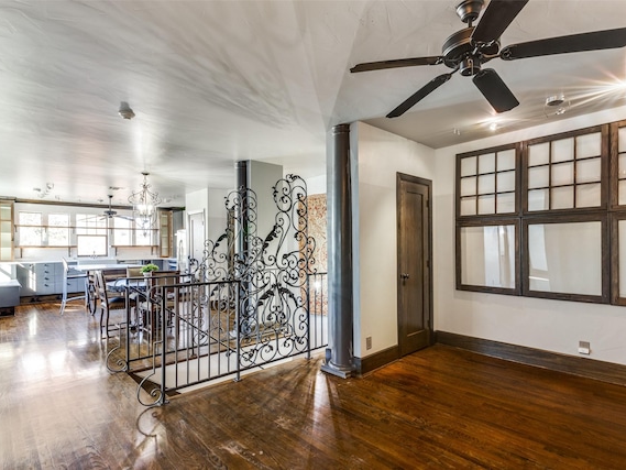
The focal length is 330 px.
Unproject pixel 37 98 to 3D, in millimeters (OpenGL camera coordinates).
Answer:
(-2317, 1151, -2848)

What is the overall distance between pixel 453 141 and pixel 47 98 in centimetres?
435

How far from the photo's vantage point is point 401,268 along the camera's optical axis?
158 inches

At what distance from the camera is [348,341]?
3536mm

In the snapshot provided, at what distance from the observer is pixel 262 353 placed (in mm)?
4193

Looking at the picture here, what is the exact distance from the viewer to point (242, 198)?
4.93 m

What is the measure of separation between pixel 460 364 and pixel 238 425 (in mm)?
2567

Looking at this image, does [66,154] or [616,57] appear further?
[66,154]

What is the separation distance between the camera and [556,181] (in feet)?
11.9

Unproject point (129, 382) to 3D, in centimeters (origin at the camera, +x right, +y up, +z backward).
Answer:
(-188, -151, -344)

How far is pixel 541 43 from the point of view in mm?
1589

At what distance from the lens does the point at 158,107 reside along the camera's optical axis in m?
3.10

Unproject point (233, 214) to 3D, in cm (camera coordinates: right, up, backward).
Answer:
(-110, 29, -465)

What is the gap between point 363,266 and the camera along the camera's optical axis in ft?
11.8

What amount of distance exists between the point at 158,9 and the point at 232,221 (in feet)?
12.2

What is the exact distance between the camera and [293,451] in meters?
2.23

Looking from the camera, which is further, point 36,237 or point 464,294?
point 36,237

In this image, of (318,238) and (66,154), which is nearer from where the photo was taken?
(66,154)

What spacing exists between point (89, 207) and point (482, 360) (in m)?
10.5

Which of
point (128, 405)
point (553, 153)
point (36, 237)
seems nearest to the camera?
point (128, 405)

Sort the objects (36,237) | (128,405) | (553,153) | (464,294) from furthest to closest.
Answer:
(36,237)
(464,294)
(553,153)
(128,405)

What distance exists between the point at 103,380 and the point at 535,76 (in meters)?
4.86

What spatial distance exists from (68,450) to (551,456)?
322 centimetres
